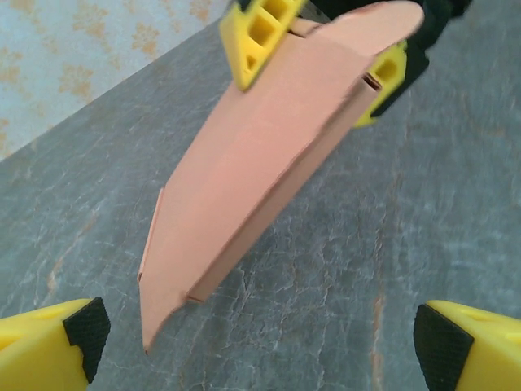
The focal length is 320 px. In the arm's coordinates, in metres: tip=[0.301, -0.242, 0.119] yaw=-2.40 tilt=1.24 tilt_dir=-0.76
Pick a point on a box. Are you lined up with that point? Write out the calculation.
Box: pixel (260, 163)
Where the gripper would land if lowered straight down: below the image
Error right in the image ≈ 0.004 m
Error up in the image ≈ 0.052 m
Image right, in the arm's axes = (cos(yaw), sin(yaw)) = (cos(-2.40), sin(-2.40)) = (-0.737, -0.675)
Image up, in the arm's axes = (-sin(yaw), cos(yaw)) = (0.675, -0.737)
Move = error right × image right + error up × image up = 0.004 × (-0.737, -0.675) + 0.052 × (0.675, -0.737) = (0.032, -0.041) m
New position = tip + move = (0.301, -0.242) + (0.032, -0.041) = (0.333, -0.283) m
Length of the move = √(0.032² + (-0.041)²) = 0.052 m
Lined up (within 0.02 m)? 0.052 ≥ 0.02, so no
